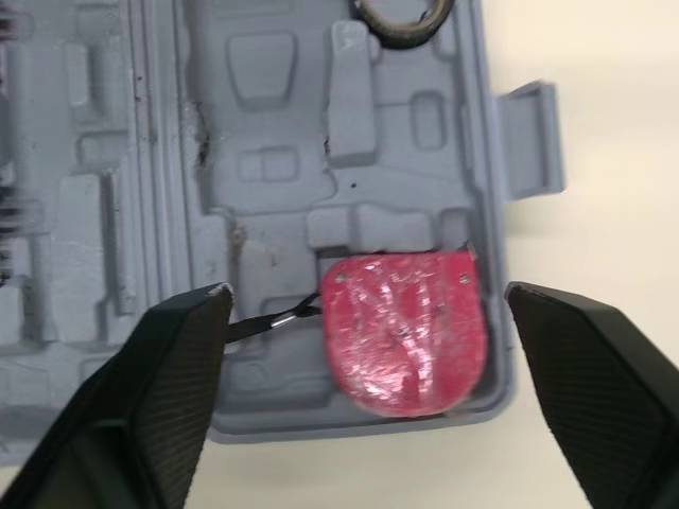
1. the depth at the red tape measure? (in mm) No need to be exact.
Somewhere near 142 mm.
2. Would the red tape measure go between two walls 70 mm apart?
Yes.
